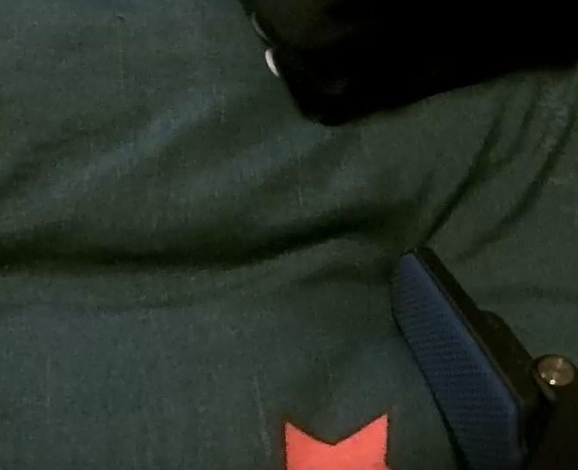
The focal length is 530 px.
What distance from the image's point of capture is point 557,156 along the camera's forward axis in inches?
4.55

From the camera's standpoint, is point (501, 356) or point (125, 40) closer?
point (501, 356)

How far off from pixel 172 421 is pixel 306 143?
0.06 meters

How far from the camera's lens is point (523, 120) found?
118 mm

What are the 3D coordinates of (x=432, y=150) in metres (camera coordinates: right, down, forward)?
(0.032, -0.017, 0.111)

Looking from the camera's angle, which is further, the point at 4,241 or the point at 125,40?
the point at 125,40

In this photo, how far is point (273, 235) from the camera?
9.8 cm

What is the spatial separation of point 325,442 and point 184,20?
9.4 cm

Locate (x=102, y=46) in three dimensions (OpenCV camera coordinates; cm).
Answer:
(-4.0, -4.1, 10.5)

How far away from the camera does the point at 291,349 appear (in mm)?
89

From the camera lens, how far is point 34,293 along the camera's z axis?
0.08 metres

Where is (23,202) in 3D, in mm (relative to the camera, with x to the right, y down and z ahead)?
(-48, -5, 88)

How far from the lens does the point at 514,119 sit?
4.63 inches

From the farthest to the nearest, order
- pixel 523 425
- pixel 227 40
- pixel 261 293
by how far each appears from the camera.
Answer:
pixel 227 40 > pixel 261 293 > pixel 523 425

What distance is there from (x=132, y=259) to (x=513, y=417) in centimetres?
6.9

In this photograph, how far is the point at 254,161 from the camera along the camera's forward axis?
0.338 ft

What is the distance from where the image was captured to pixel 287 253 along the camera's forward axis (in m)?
0.10

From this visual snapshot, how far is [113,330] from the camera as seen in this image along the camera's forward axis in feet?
0.28

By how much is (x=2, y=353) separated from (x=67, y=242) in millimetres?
24

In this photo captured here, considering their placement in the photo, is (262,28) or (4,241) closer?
(4,241)

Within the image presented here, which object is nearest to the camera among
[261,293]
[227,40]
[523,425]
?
[523,425]

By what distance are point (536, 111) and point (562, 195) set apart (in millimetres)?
23
